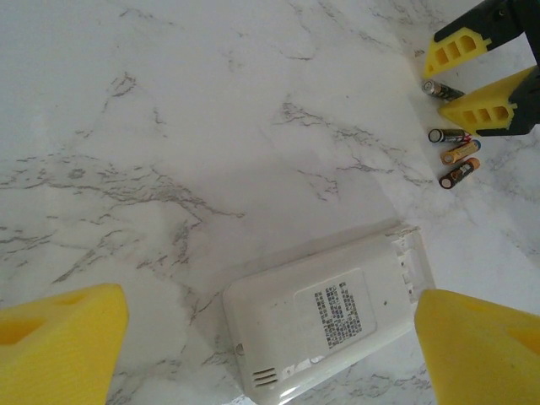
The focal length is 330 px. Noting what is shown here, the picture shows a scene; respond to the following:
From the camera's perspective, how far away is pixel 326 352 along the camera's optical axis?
145 millimetres

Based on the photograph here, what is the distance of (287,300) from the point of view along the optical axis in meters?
0.142

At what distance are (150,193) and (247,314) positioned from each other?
0.214ft

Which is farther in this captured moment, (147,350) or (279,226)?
(279,226)

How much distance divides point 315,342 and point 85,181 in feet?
0.383

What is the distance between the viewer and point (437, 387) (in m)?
0.084

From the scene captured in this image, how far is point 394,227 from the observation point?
0.205 m

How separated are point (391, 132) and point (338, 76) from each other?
0.052m

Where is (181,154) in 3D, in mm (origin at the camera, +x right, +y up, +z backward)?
(-40, 21, -151)

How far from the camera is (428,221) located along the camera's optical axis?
223 millimetres

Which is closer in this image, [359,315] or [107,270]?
[107,270]

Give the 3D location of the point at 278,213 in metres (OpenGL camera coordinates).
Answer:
(0.005, -0.007, -0.169)

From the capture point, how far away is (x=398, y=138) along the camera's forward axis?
8.89 inches

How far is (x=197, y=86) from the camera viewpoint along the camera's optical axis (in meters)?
0.162

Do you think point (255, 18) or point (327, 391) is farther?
point (255, 18)

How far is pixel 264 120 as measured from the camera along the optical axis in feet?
0.579

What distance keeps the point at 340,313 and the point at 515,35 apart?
0.179 meters
